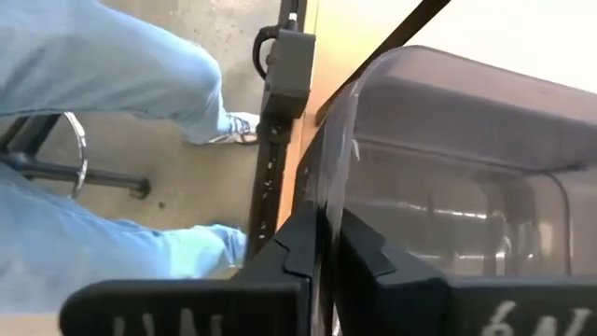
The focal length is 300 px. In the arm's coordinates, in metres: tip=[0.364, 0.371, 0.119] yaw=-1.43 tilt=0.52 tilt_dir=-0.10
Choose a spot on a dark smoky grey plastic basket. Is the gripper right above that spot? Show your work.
Dark smoky grey plastic basket: at (448, 187)
Where the gripper would land: (289, 214)
Gap right in the image ≈ 0.100 m
Gap up in the image ≈ 0.018 m
Image right, in the arm's axes = (cos(yaw), sin(yaw)) = (cos(-1.43), sin(-1.43)) = (0.140, -0.990)
Image up, in the arm's axes = (-sin(yaw), cos(yaw)) = (0.990, 0.140)
Move = gap right × image right + gap up × image up = 0.100 × (0.140, -0.990) + 0.018 × (0.990, 0.140) = (0.032, -0.096) m
New position = tip + move = (0.364, 0.371) + (0.032, -0.096) = (0.396, 0.275) m
Distance to move = √(0.032² + (-0.096)²) = 0.101 m
Lined up (within 0.02 m)? 0.101 ≥ 0.02, so no
